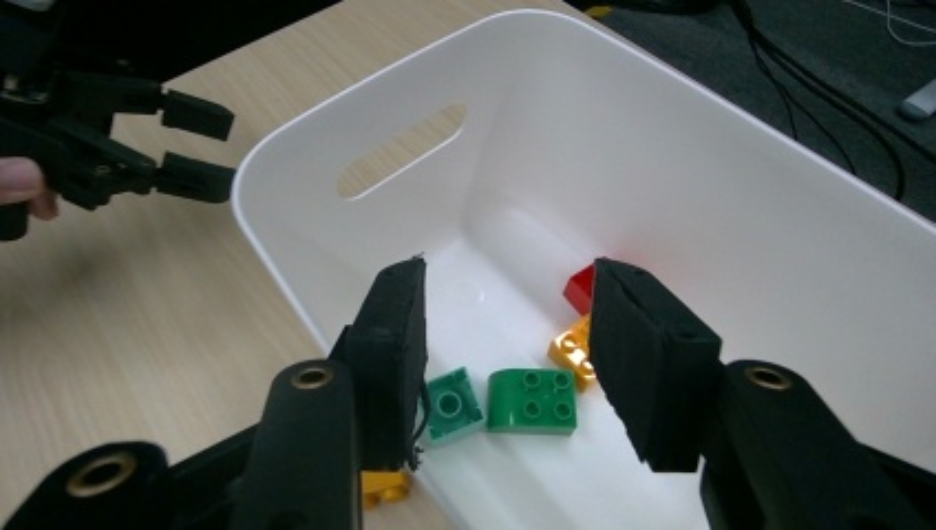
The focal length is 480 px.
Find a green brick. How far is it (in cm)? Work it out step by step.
Pixel: (533, 400)
Opposite edges: (488, 401), (575, 401)
Size in pixels = 575 − 488 = 87 px
Actual size ≈ 4.6 cm
Depth = focal length × actual size / size in pixels = 480 × 4.6 / 87 = 25.4 cm
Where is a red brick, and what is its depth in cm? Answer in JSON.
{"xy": [579, 290], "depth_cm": 29.1}
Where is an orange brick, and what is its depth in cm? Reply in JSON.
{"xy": [570, 350], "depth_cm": 27.2}
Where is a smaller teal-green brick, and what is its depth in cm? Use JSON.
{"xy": [453, 407], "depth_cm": 26.0}
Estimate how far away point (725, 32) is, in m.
1.50
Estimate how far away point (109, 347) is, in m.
0.30
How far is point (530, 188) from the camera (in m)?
0.32
